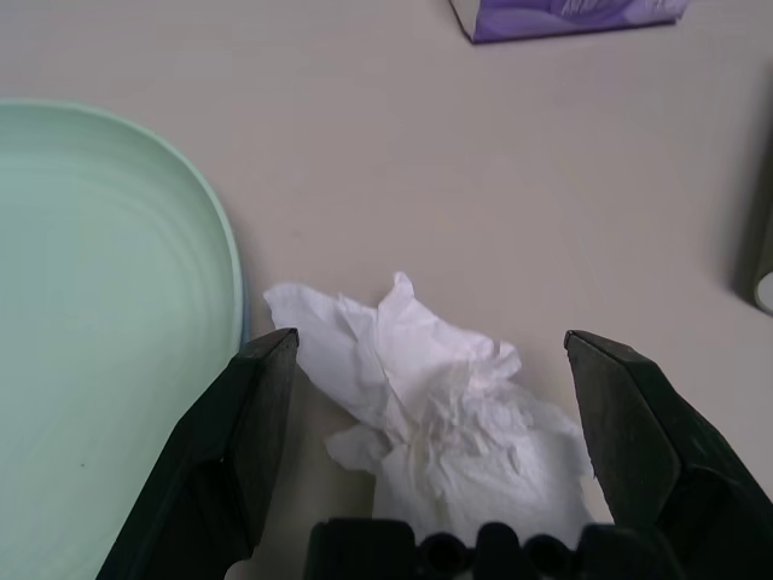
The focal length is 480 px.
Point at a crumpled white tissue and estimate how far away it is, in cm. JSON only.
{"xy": [429, 416], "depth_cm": 12.4}
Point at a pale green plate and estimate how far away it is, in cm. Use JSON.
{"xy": [109, 326], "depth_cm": 15.8}
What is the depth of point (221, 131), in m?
0.21
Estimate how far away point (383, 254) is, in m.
0.18
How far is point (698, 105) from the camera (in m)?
0.23
